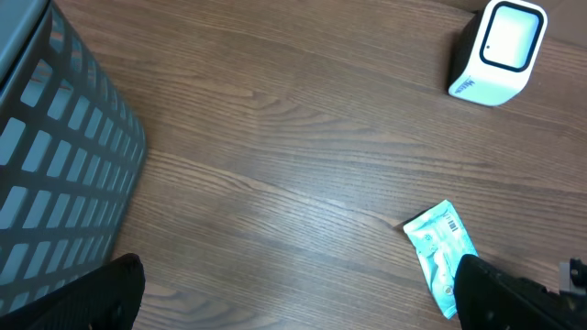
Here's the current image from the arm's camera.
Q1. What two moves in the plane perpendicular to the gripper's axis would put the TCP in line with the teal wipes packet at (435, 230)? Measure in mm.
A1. right: 191 millimetres / down: 184 millimetres

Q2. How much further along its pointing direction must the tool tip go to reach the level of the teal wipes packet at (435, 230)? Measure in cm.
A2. 25.4 centimetres

